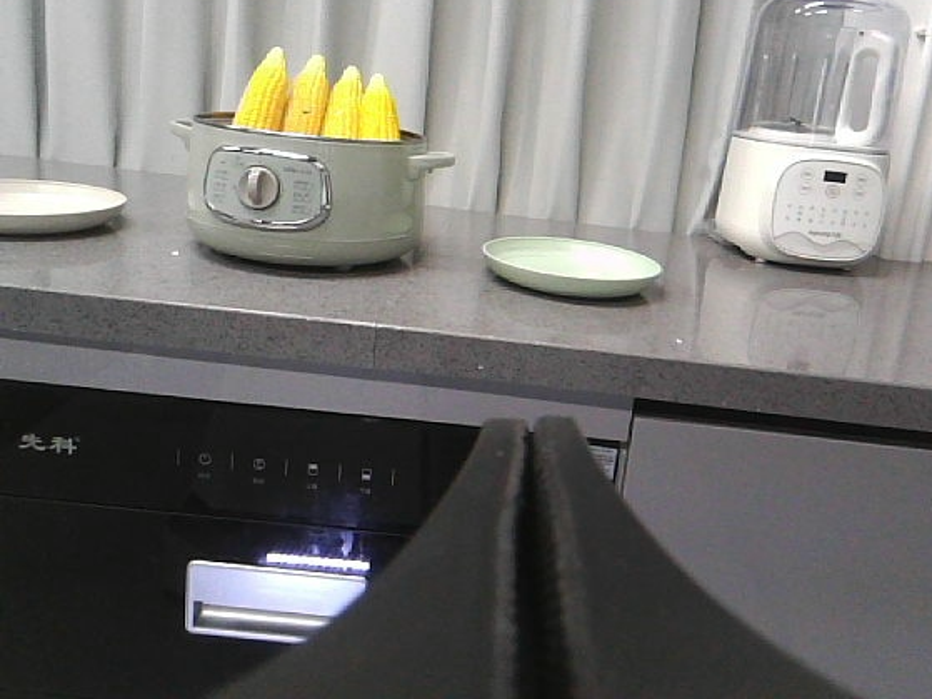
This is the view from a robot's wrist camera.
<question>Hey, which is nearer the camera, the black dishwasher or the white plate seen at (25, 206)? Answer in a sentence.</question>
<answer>From the camera's viewpoint, the closer of the black dishwasher and the white plate seen at (25, 206) is the black dishwasher.</answer>
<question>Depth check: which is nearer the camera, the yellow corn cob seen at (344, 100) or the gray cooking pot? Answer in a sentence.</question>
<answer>Comparing the yellow corn cob seen at (344, 100) and the gray cooking pot, the smaller distance from the camera belongs to the gray cooking pot.</answer>
